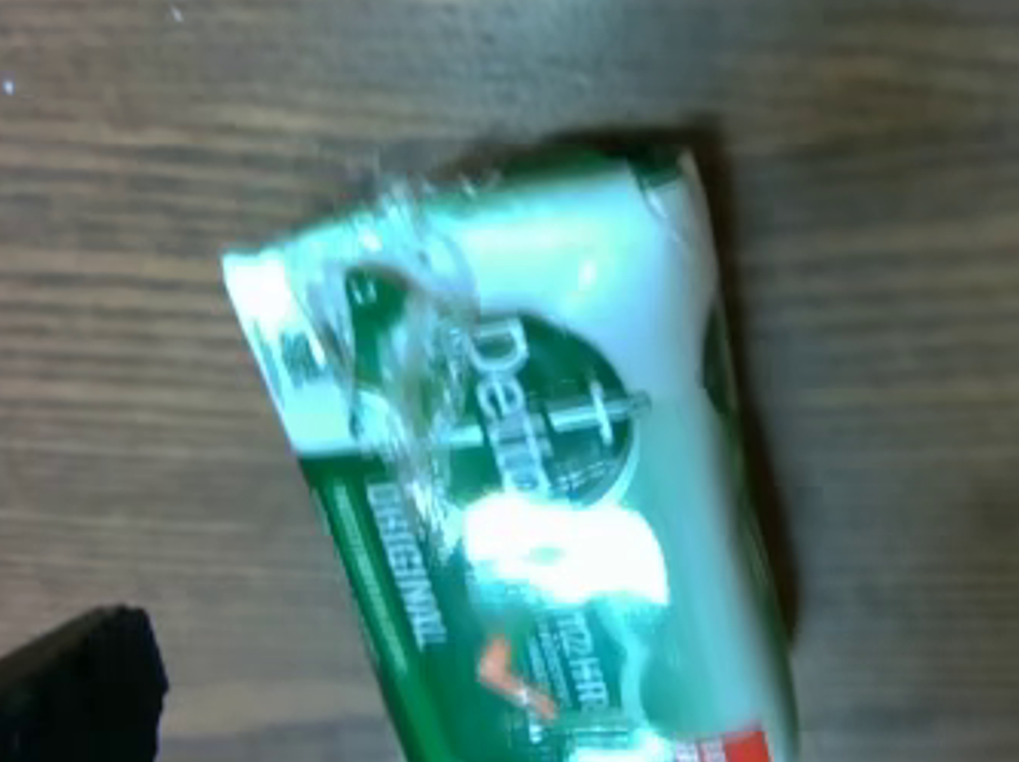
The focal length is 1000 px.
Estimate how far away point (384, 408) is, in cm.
11.3
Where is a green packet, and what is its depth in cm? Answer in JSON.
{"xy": [481, 322], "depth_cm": 10.9}
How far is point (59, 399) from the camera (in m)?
0.153
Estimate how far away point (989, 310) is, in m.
0.132
